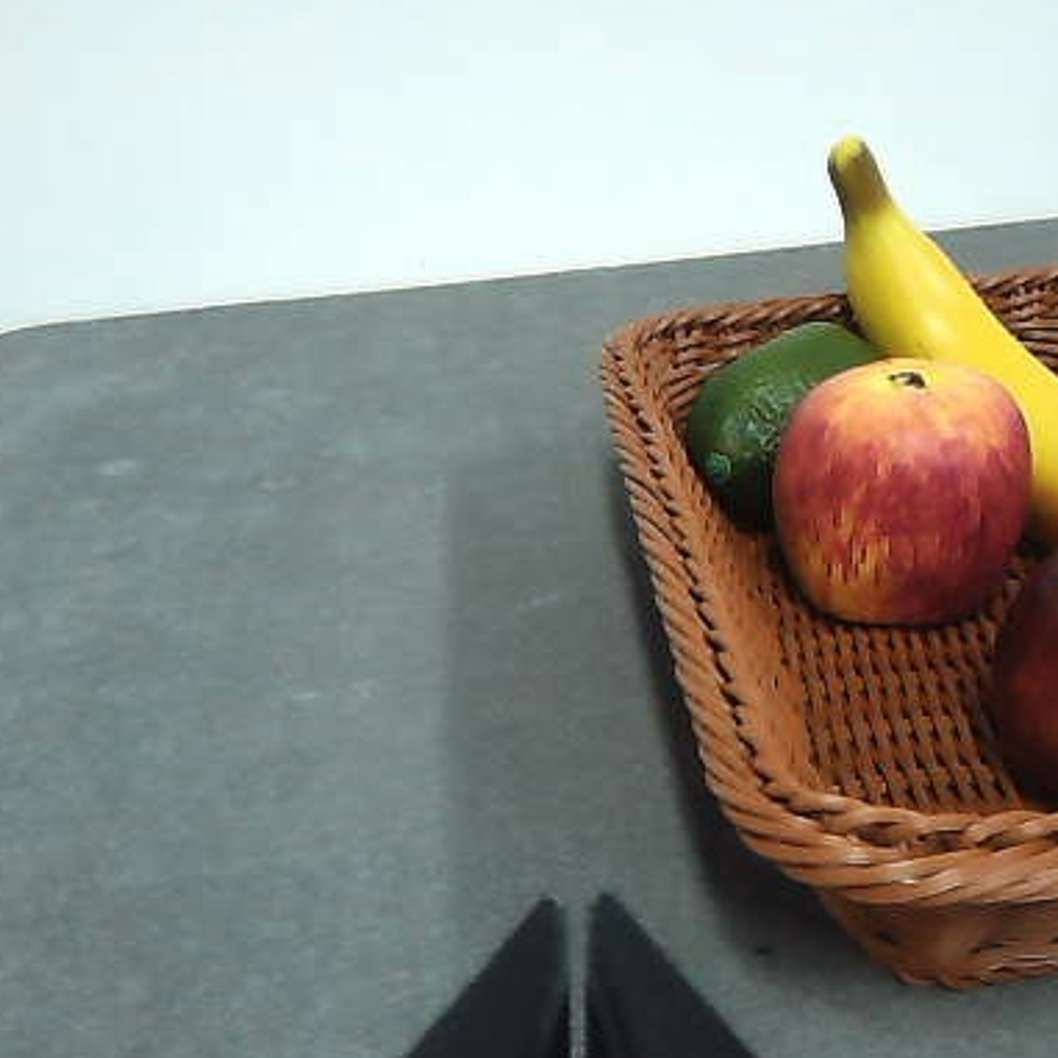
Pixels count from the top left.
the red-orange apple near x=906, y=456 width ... 7 centimetres
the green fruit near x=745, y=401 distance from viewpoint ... 39 centimetres
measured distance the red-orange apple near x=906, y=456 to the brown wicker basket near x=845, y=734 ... 7 centimetres
